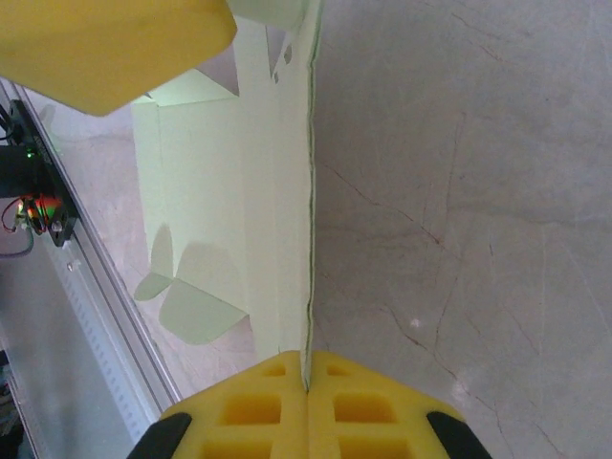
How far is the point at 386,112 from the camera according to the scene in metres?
0.183

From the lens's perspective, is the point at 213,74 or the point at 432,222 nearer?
the point at 432,222

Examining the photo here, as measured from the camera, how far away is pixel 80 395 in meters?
0.504

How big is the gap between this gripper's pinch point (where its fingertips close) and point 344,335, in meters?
0.130

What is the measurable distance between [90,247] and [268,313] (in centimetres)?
28.1

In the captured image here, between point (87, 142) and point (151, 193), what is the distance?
0.139 meters

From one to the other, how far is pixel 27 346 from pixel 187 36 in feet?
2.470

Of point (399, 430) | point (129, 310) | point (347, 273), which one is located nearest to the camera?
point (399, 430)

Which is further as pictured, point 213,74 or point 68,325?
point 68,325

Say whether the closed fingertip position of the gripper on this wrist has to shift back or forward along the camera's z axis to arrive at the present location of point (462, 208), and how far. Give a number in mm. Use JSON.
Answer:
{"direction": "forward", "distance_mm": 75}

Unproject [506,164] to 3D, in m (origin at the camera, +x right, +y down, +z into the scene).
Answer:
(0.085, -0.027, 0.154)

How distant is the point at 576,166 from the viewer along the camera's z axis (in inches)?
5.51

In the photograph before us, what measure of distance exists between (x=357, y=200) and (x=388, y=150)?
31mm

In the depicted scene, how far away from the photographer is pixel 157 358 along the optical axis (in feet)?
1.175

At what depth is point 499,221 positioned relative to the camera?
15.9 centimetres

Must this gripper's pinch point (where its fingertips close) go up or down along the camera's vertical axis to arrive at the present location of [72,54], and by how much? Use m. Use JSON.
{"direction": "up", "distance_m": 0.064}

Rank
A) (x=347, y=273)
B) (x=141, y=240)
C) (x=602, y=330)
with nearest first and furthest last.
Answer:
(x=602, y=330)
(x=347, y=273)
(x=141, y=240)

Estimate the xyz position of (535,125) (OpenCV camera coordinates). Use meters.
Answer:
(0.092, -0.041, 0.146)

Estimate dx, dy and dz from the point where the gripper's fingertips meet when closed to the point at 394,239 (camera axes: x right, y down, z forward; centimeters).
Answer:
(4.5, -3.1, 9.7)

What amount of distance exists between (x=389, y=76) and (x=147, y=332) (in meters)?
0.317

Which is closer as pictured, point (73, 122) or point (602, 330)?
point (602, 330)

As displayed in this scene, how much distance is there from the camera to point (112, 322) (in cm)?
40.9

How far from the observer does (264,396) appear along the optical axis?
0.072m

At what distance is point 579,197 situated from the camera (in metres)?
0.141

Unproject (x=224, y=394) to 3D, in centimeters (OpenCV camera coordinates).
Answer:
(-1.5, 3.1, 7.1)

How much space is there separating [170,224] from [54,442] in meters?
0.568

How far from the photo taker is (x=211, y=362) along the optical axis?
11.95 inches
